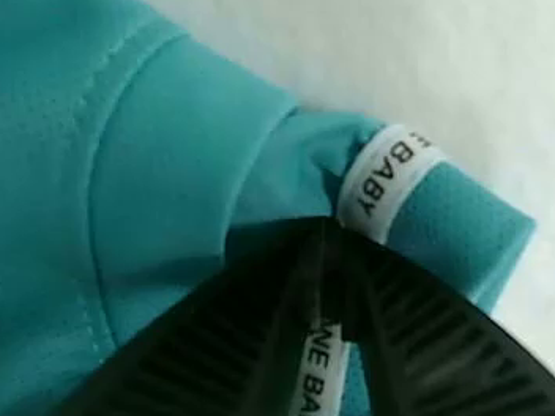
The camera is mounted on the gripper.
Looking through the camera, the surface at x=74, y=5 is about 10.8cm away.
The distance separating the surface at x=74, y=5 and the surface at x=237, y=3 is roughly 2.3cm.
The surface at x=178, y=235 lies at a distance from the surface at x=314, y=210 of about 2.2cm.
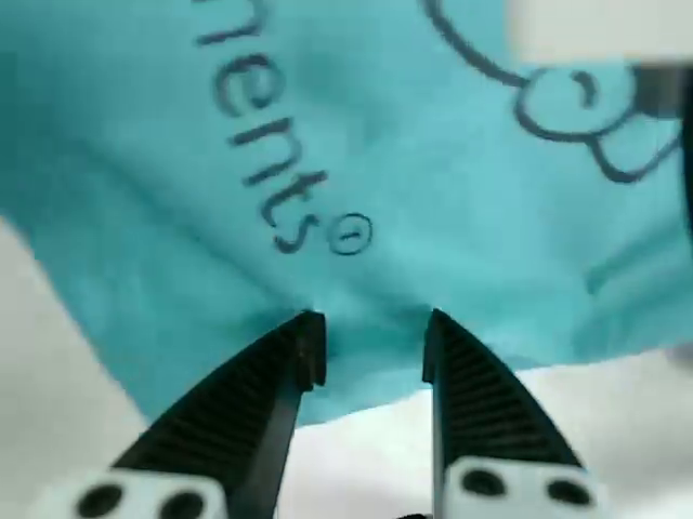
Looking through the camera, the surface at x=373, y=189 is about 11.3cm away.
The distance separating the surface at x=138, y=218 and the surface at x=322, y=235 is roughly 4.3cm.
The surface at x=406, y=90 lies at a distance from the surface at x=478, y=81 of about 1.5cm.
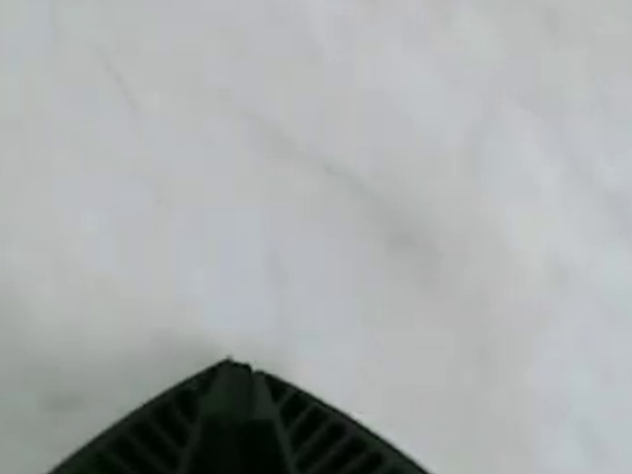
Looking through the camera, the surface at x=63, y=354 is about 12.4cm away.
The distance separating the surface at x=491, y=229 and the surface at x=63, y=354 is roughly 6.4cm.
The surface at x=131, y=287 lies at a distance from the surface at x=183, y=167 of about 1.9cm.
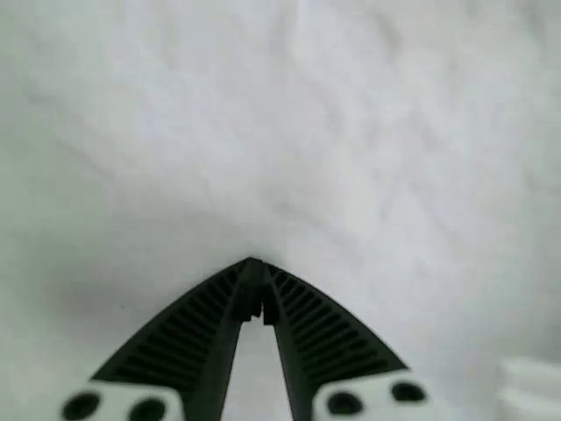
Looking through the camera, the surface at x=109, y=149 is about 10.5cm away.
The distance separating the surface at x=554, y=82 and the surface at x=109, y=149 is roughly 11.4cm.
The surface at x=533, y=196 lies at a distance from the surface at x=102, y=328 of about 12.8cm.
